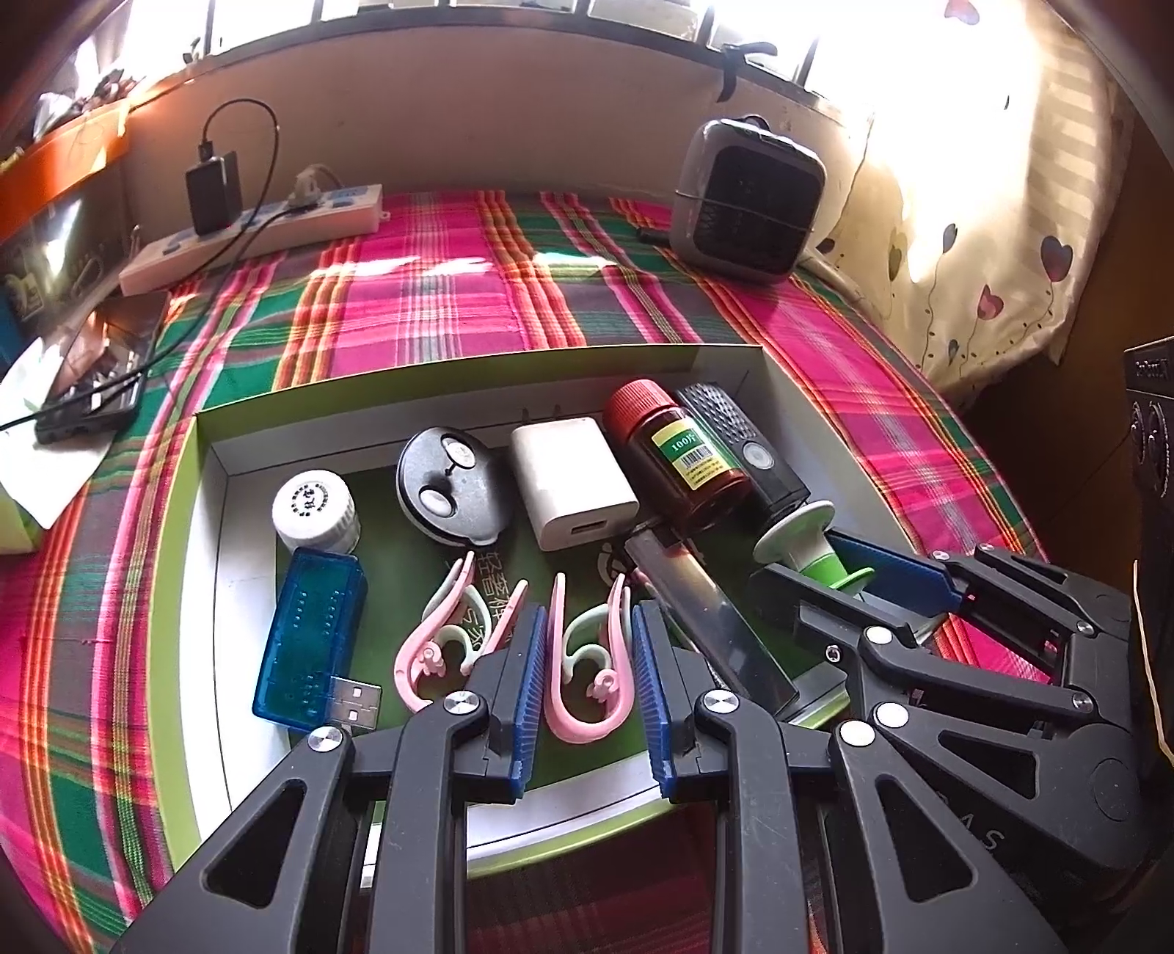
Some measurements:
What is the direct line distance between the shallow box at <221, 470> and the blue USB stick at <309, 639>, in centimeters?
8.5 centimeters
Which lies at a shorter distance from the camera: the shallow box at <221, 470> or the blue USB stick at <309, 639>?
the blue USB stick
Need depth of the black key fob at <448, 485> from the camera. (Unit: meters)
0.131 meters
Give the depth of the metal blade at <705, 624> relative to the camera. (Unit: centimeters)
12.9 centimeters
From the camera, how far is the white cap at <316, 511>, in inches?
4.6 inches
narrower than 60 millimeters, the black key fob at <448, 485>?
yes
